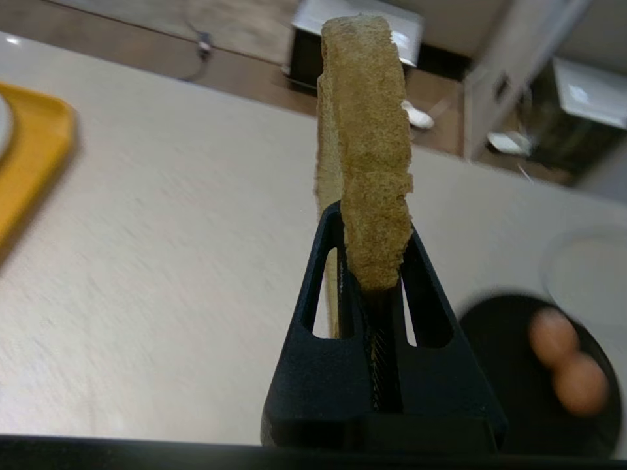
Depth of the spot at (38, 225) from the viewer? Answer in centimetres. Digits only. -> 44.0
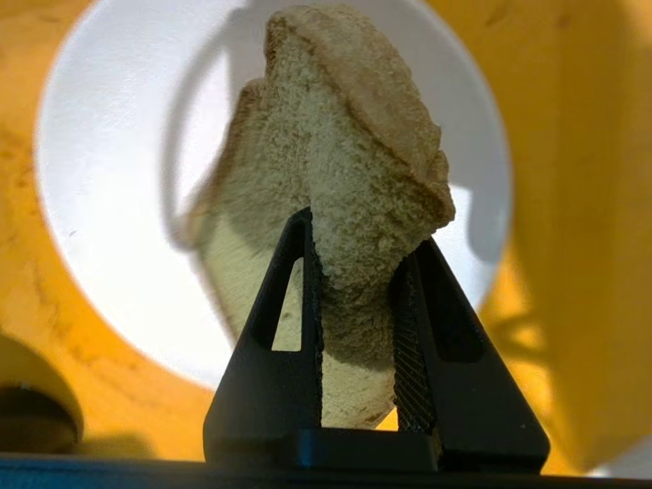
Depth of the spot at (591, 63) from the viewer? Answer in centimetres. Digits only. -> 17.6
